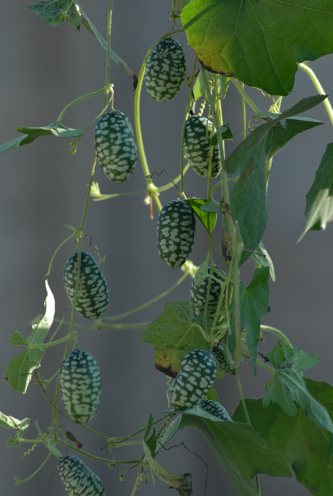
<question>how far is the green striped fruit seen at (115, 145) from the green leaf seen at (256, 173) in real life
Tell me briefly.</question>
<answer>Looks like 5.3 centimeters.</answer>
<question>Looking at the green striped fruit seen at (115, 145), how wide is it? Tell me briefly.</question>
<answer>Roughly 1.5 centimeters.</answer>
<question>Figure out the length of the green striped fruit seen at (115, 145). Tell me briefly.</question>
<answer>Maybe 2.6 centimeters.</answer>
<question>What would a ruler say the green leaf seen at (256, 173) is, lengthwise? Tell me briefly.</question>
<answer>close to 6.2 centimeters</answer>
